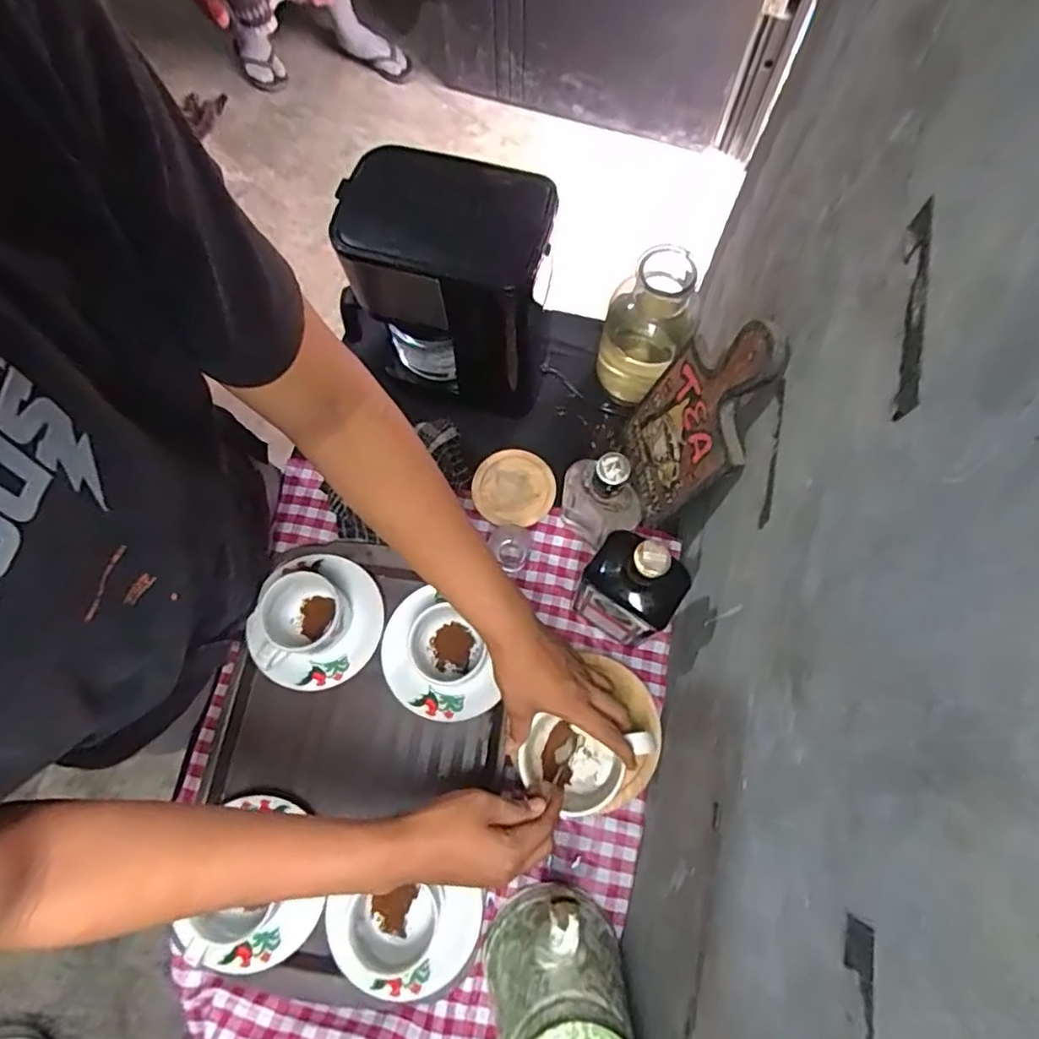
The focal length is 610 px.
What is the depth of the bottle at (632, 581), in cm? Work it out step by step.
Endpoints: (662, 541), (606, 635)
Physical size ≈ 10.5 cm
Apparent size = √((662 - 606)² + (635 - 541)²) = 109 px
Depth = focal length × physical size / apparent size = 610 × 10.5 / 109 = 58.8 cm
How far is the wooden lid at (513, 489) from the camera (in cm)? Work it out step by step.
Endpoints: (470, 489), (556, 489)
Physical size ≈ 10.4 cm
Apparent size = 556 - 470 = 86 px
Depth = focal length × physical size / apparent size = 610 × 10.4 / 86 = 73.8 cm
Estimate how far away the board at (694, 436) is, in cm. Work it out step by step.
Endpoints: (782, 337), (641, 519)
Physical size ≈ 23.2 cm
Apparent size = √((782 - 641)² + (519 - 337)²) = 230 px
Depth = focal length × physical size / apparent size = 610 × 23.2 / 230 = 61.5 cm
